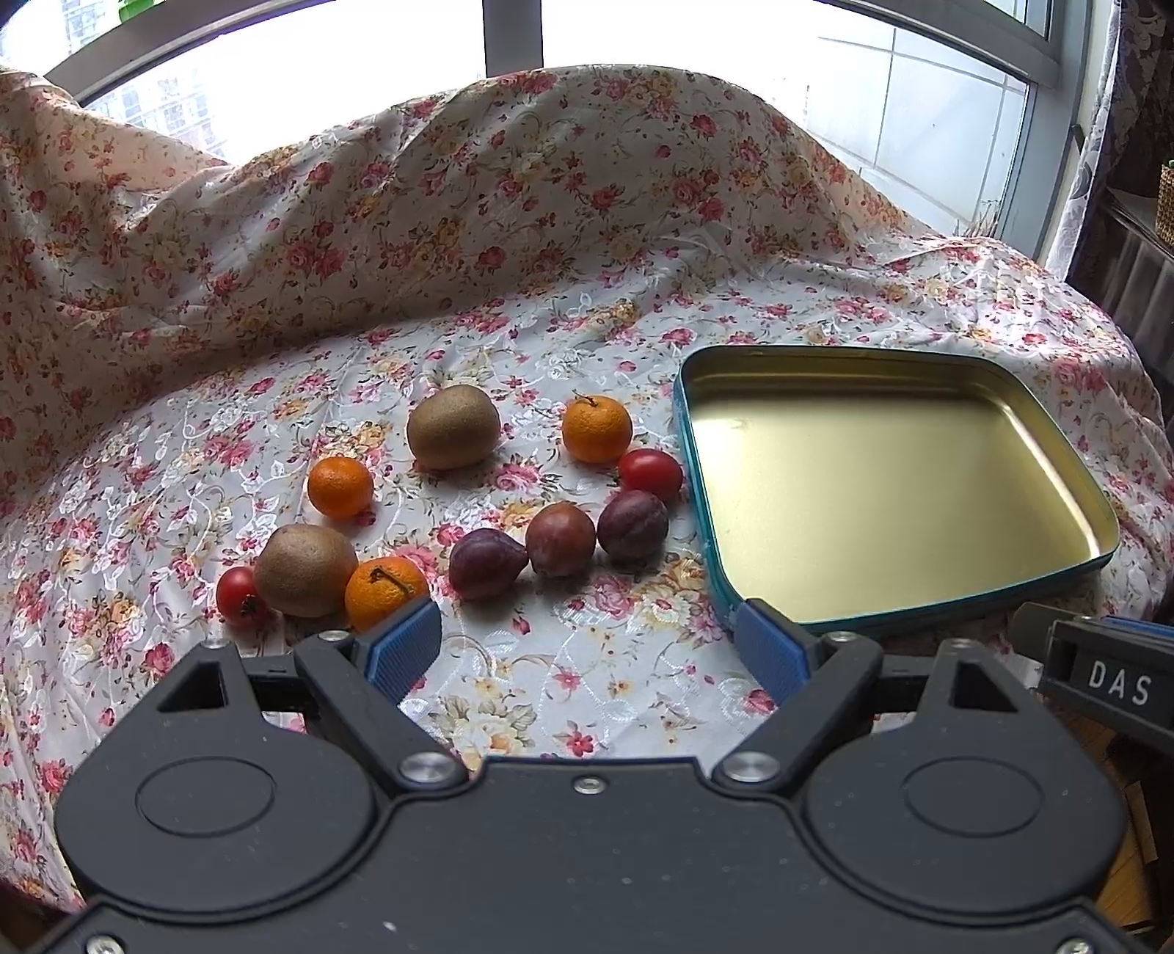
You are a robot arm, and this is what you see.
Q: What width must the gripper clear to close on the plum at (486,558)?
A: around 3.4 centimeters
Q: I'm about to grab the kiwi at (454,428). How wide is it?
A: around 5.7 centimeters
Q: Give me the depth of the plum at (486,558).
A: around 25.7 centimeters
Q: Camera-to-kiwi at (454,428) range?
A: around 31.4 centimeters
Q: Compute the depth of the red tomato at (646,468) in camera coordinates.
A: around 30.3 centimeters
